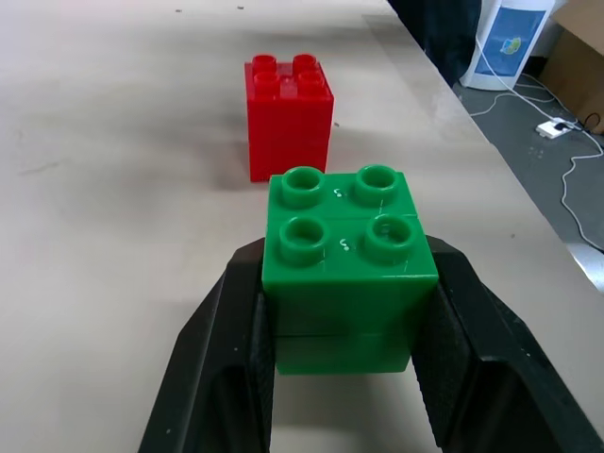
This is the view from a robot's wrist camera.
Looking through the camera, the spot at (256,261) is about 8.2 centimetres away.
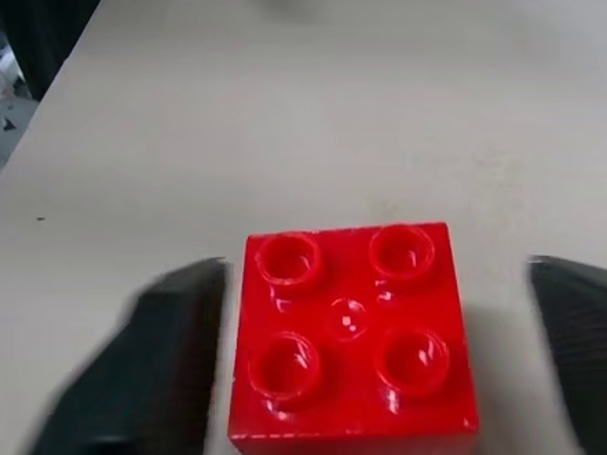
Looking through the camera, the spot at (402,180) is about 13.2 centimetres away.
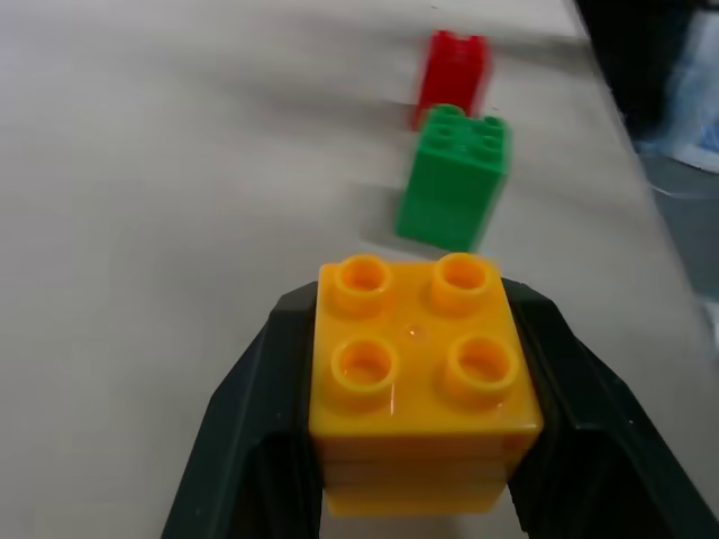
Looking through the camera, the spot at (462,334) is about 7.0 centimetres away.
